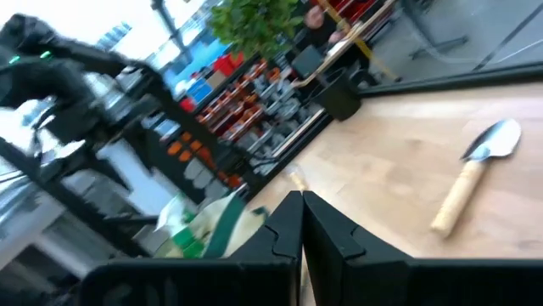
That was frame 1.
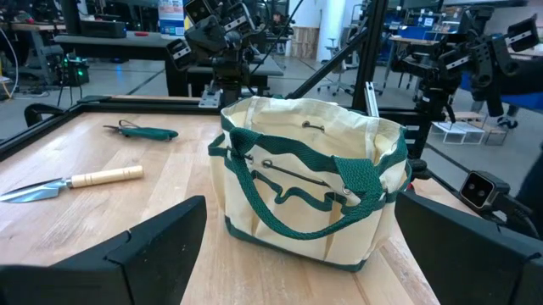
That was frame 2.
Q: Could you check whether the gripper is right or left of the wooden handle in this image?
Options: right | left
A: right
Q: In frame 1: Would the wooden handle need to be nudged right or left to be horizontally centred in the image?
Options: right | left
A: left
